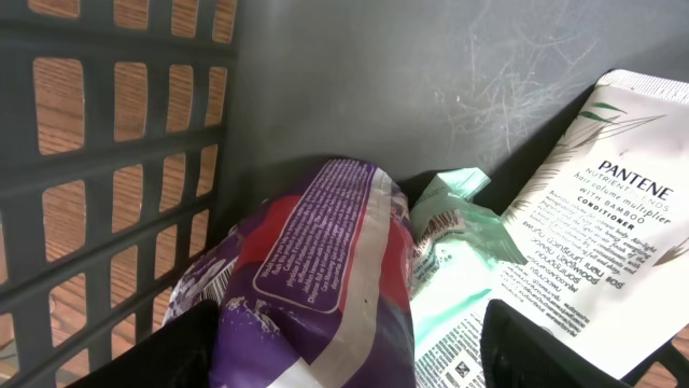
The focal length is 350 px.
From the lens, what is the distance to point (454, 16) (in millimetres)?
151

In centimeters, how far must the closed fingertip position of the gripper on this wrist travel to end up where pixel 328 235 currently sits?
2.3

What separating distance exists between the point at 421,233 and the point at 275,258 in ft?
0.211

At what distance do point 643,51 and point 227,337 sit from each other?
187 mm

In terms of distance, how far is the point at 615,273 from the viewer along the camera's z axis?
11.2cm

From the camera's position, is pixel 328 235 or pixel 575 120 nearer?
pixel 328 235

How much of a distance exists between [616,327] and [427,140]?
10.3 centimetres

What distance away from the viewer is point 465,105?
16.3cm

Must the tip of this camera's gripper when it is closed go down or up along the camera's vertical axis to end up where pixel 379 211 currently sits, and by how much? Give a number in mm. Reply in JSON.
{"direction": "up", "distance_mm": 28}

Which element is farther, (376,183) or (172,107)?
(376,183)

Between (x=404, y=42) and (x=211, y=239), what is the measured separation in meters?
0.142

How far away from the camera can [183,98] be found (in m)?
0.137

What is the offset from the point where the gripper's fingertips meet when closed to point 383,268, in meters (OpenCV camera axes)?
(0.012, -0.013, 0.005)

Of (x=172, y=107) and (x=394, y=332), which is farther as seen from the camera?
(x=172, y=107)

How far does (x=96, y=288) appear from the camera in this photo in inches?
5.03

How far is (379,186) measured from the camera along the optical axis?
15.4cm

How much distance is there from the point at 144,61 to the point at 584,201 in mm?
158

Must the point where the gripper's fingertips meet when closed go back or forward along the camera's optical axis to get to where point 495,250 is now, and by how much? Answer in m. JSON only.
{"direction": "forward", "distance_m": 0.020}

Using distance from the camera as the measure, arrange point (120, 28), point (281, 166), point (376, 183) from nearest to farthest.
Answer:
point (120, 28)
point (376, 183)
point (281, 166)

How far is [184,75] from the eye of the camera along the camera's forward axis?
133 mm

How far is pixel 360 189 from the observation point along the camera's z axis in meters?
0.142

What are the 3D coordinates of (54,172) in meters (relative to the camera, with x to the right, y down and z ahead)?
(-0.083, -0.006, 0.098)

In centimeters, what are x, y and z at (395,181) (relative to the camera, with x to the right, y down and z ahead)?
(2.6, -0.7, 18.0)

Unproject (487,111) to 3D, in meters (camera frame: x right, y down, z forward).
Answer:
(0.066, -0.039, 0.162)

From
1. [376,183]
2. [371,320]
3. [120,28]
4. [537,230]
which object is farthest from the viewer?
[376,183]

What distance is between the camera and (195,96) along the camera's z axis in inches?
5.59
